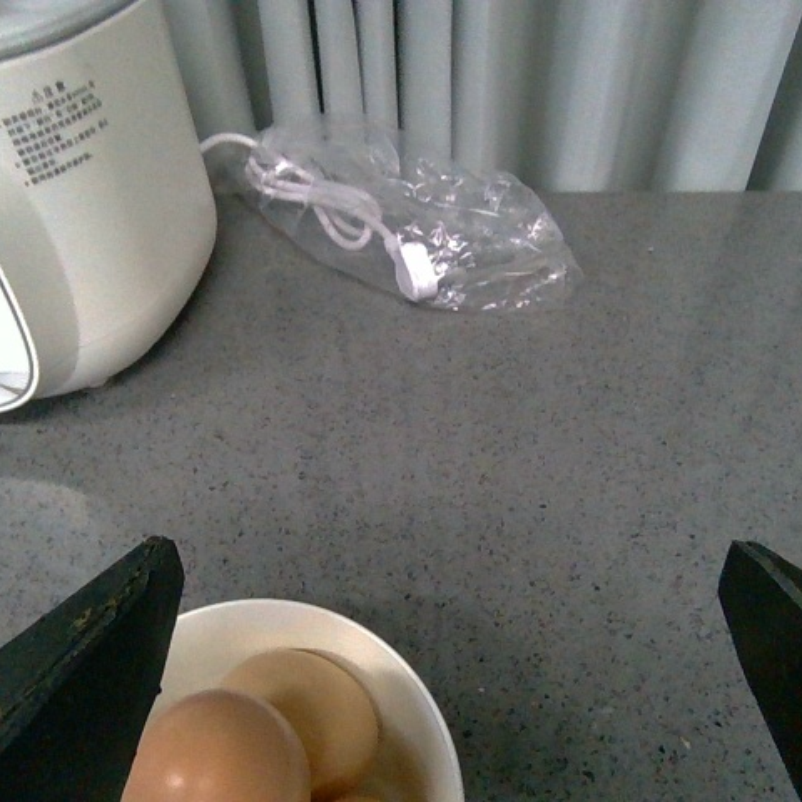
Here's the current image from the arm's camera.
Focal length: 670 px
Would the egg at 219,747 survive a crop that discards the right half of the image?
yes
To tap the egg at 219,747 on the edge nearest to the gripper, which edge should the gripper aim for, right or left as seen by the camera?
right
